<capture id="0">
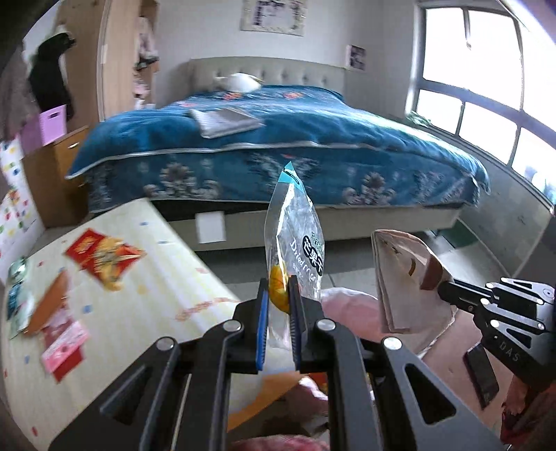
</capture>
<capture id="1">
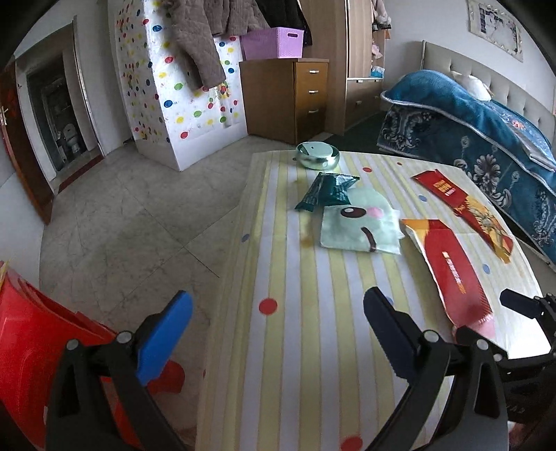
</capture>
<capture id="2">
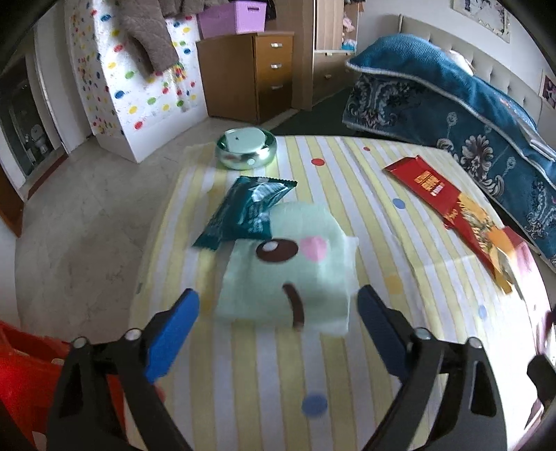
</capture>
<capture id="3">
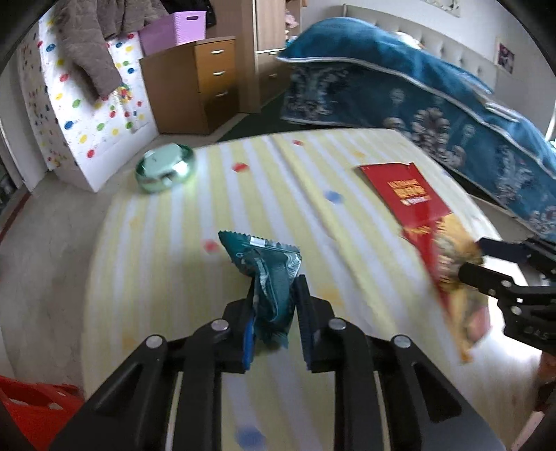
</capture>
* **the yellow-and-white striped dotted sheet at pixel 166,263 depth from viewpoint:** 0.141 m.
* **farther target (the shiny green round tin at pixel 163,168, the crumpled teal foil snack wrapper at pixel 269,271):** The shiny green round tin.
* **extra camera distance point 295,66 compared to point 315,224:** 0.197 m.
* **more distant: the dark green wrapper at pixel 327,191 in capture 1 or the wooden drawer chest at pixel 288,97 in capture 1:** The wooden drawer chest.
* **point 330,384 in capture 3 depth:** 0.093 m.
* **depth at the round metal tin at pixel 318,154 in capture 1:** 0.293 m.
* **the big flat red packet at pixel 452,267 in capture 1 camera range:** 0.165 m.
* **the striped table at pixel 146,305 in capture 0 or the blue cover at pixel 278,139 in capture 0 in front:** The striped table.
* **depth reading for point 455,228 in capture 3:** 0.158 m.
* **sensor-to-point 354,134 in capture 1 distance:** 1.444 m.
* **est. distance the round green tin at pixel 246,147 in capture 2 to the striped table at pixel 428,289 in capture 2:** 0.212 m.
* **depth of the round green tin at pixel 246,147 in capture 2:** 0.205 m.
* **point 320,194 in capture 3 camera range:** 0.182 m.
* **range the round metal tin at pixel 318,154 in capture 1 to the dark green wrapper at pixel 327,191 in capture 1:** 0.095 m.
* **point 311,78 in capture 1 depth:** 1.054 m.
